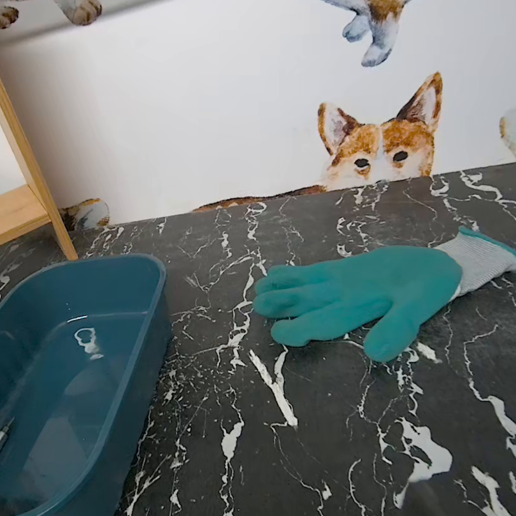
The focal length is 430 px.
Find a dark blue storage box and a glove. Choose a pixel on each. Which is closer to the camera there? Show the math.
Dark blue storage box: pixel (55, 371), depth ≈ 41.0 cm
Glove: pixel (395, 283), depth ≈ 37.0 cm
Comparison: 37.0 < 41.0
Answer: glove
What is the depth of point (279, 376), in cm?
34.6
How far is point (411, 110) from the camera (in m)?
0.537
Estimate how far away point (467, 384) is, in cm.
30.1
